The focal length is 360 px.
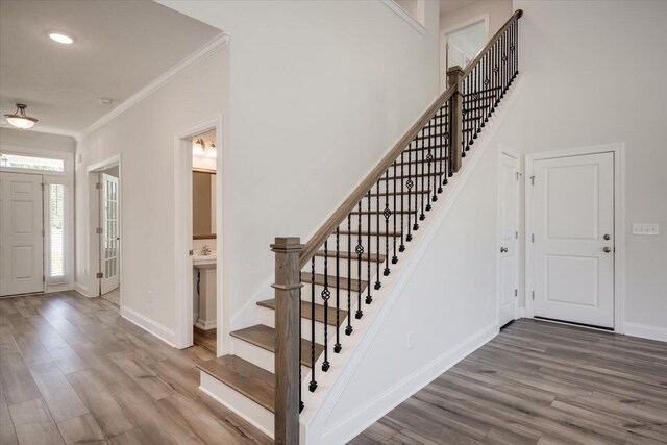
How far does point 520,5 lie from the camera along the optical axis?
15.4 feet

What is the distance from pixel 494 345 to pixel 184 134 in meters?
3.60

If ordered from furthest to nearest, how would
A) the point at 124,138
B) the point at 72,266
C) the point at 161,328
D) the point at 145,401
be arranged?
the point at 72,266 > the point at 124,138 > the point at 161,328 > the point at 145,401

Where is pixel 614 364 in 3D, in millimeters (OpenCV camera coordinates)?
(2432, 1227, 3133)

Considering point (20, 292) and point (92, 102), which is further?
point (20, 292)

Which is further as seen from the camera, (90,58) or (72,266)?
(72,266)

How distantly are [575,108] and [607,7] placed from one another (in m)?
1.11

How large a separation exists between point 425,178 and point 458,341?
5.88 feet

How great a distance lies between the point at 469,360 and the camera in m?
3.20

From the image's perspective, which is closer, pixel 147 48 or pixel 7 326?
pixel 147 48

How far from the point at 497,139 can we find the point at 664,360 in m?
2.51

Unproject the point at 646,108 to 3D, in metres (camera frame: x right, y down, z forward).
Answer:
(3.27, -1.19, 3.78)

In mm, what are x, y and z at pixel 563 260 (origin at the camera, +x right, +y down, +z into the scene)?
(2739, 447, 4312)

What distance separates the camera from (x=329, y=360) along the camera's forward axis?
7.00 feet

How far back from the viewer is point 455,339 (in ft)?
10.3

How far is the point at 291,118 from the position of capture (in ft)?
10.7

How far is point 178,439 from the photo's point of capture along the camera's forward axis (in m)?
2.08

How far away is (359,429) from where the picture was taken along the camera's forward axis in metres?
2.15

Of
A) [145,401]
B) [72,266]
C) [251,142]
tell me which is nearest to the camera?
[145,401]

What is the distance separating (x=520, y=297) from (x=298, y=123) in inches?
138

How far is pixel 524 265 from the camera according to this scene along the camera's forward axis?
179 inches

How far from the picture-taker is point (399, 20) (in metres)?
4.74

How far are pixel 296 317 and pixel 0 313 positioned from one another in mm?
5248
